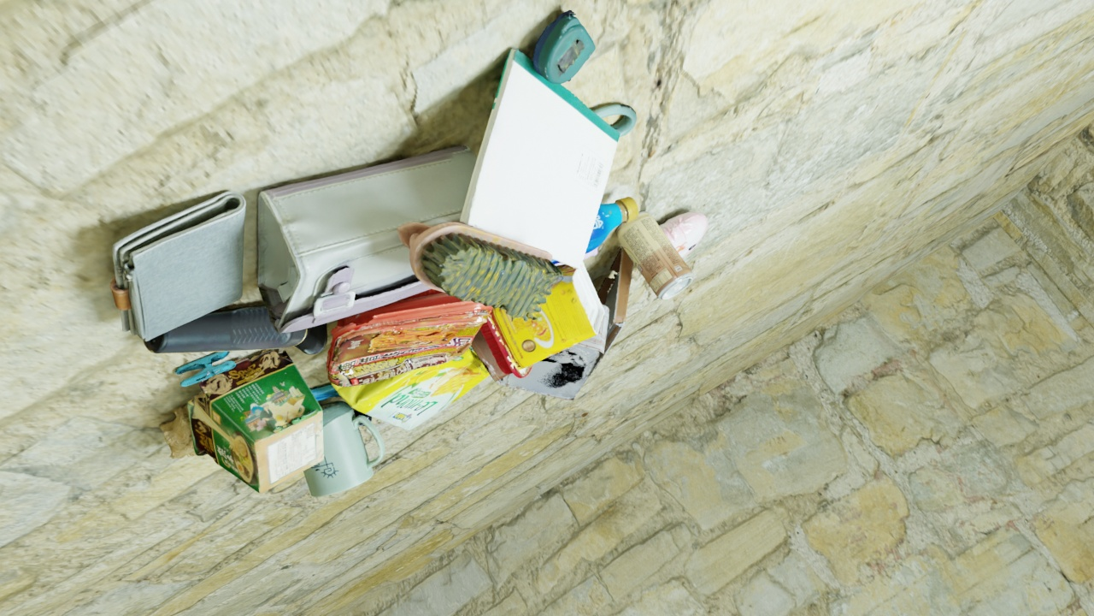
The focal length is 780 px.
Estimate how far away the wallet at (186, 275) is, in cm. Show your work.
Opposite edges: (113, 294), (243, 236)
True span across the line of sight ≈ 11.3 cm
Apparent span = sqrt((243 - 113)^2 + (294 - 236)^2) = 142 px
Depth = focal length * true span / apparent span = 780 * 11.3 / 142 = 62.1 cm
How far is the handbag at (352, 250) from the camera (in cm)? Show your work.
Opposite edges: (257, 255), (463, 208)
True span across the line of sight ≈ 19.1 cm
Apparent span = sqrt((463 - 257)^2 + (255 - 208)^2) = 211 px
Depth = focal length * true span / apparent span = 780 * 19.1 / 211 = 70.6 cm
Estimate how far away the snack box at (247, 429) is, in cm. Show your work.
Opposite edges: (197, 453), (309, 388)
True span across the line of sight ≈ 13.8 cm
Apparent span = sqrt((309 - 197)^2 + (453 - 388)^2) = 129 px
Depth = focal length * true span / apparent span = 780 * 13.8 / 129 = 83.4 cm
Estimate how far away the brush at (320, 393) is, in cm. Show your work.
Opposite edges: (159, 429), (339, 400)
True span across the line of sight ≈ 21.9 cm
Apparent span = sqrt((339 - 159)^2 + (429 - 400)^2) = 182 px
Depth = focal length * true span / apparent span = 780 * 21.9 / 182 = 93.9 cm
